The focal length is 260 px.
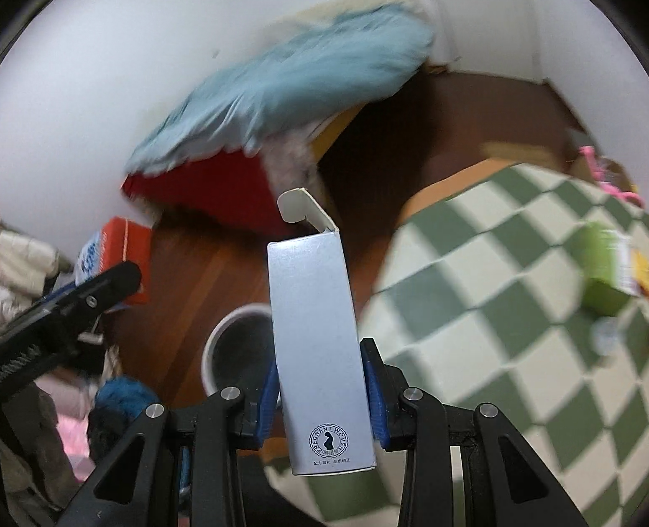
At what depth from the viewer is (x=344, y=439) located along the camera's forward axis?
0.273 ft

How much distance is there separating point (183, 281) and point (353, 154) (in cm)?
108.1

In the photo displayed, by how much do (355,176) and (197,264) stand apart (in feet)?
2.900

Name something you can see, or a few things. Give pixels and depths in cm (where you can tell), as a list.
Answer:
- green-and-cream checked cloth (511, 321): 21.7 cm
- carton (114, 262)
- green box (603, 271)
- tall silver-white box (317, 342): 10.6 cm

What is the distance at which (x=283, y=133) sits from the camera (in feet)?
1.920

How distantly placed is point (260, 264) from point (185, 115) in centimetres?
115.8

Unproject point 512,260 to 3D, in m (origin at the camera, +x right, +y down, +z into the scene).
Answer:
(0.226, -0.006, 0.252)

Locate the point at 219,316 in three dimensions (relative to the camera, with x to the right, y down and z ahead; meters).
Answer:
(-0.419, 0.210, 0.960)

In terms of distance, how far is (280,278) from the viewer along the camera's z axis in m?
0.121

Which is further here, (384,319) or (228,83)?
(228,83)

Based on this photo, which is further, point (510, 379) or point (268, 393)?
point (510, 379)

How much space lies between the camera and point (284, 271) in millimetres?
122

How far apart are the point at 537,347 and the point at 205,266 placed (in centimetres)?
127.3

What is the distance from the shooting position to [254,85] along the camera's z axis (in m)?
0.508

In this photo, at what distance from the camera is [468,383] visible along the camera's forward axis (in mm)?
204

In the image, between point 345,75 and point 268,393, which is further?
point 345,75

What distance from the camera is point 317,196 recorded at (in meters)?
0.723

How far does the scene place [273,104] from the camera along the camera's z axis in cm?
47.8
